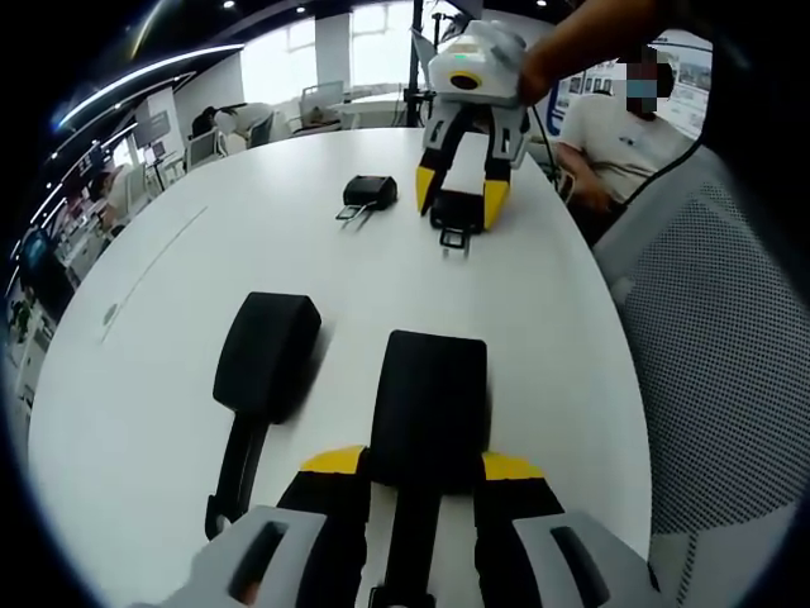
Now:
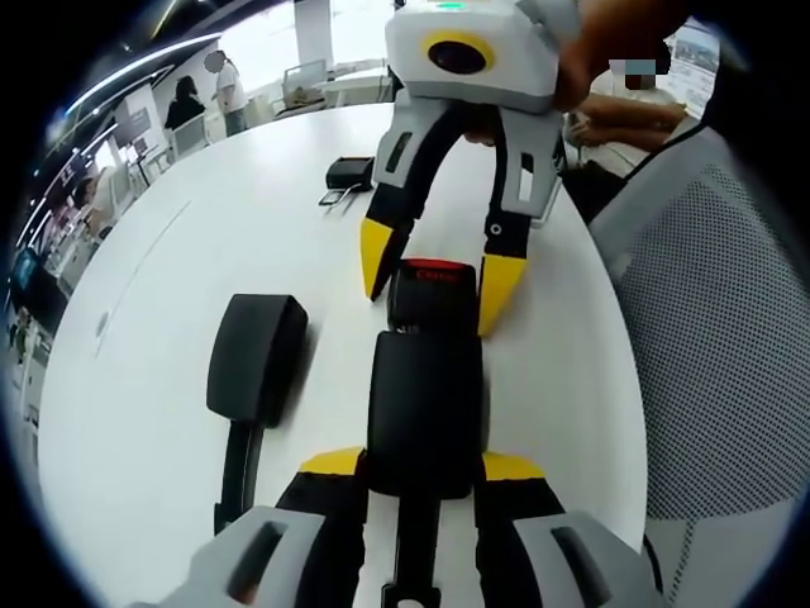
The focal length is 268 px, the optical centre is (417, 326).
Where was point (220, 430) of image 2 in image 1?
[224, 422]
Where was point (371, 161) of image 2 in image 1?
[388, 179]
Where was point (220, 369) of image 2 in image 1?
[231, 360]
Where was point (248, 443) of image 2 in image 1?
[252, 436]
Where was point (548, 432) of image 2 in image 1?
[552, 437]
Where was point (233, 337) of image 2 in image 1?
[247, 331]
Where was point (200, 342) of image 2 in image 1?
[210, 338]
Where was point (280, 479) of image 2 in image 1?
[282, 477]
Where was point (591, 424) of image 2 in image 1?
[594, 431]
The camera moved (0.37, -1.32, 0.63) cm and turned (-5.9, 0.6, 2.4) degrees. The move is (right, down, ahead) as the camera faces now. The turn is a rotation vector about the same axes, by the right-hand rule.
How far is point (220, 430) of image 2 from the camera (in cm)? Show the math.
Same point in image 1: (224, 422)
Lens distortion: too large to triangulate
Depth ≈ 12.6 cm
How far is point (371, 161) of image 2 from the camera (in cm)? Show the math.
Same point in image 1: (388, 179)
Lens distortion: too large to triangulate
Depth ≈ 23.6 cm
